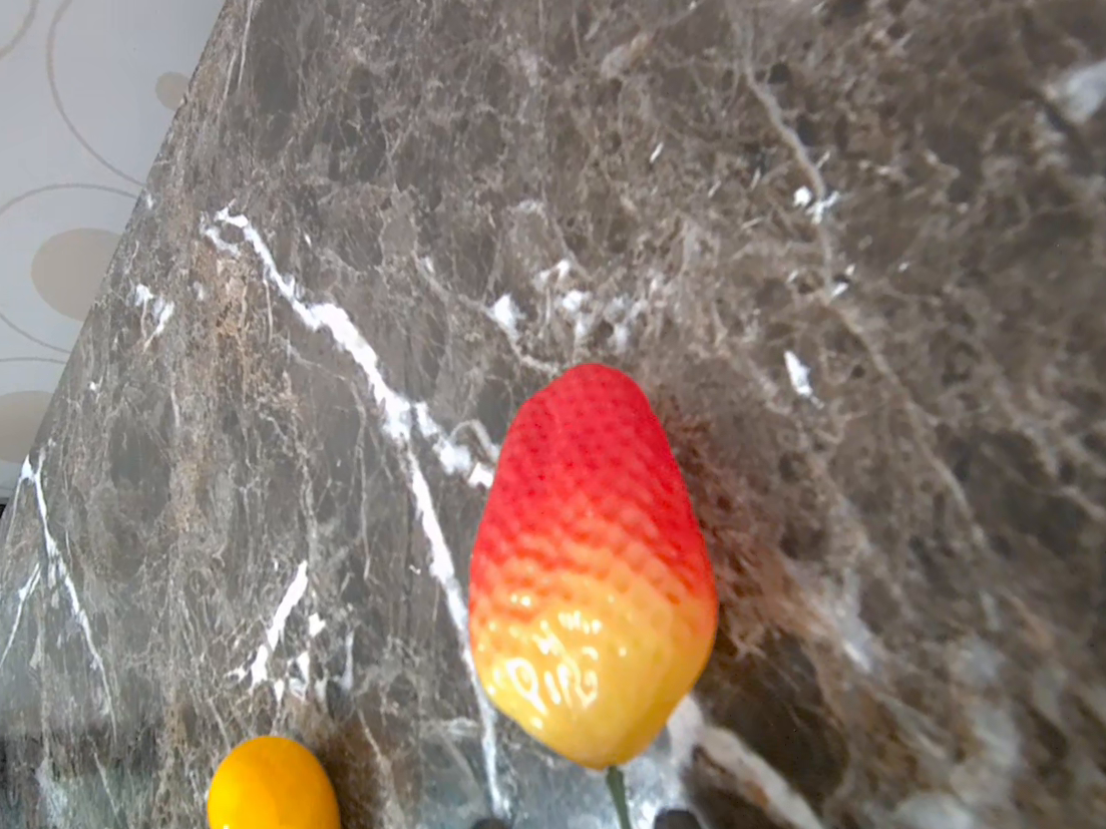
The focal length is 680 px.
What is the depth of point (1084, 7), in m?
0.091
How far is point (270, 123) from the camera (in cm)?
23.5
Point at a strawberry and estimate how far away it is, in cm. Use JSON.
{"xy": [595, 593], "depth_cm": 9.2}
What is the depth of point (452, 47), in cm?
17.6
